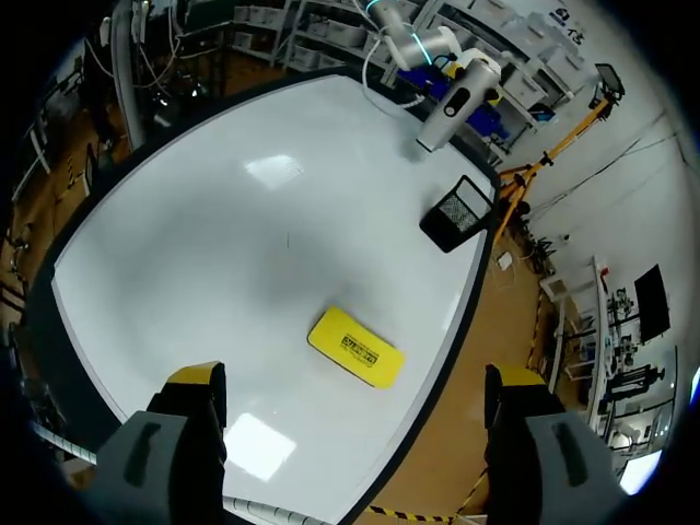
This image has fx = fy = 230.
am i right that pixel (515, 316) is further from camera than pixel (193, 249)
Yes

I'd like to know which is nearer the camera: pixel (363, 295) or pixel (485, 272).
It looks like pixel (363, 295) is nearer.

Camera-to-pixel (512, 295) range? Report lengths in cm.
Somewhere near 159.7 cm.

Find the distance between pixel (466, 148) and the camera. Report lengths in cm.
The camera is 59.1 cm from pixel (466, 148).

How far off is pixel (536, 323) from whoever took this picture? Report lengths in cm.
Around 162.6 cm.

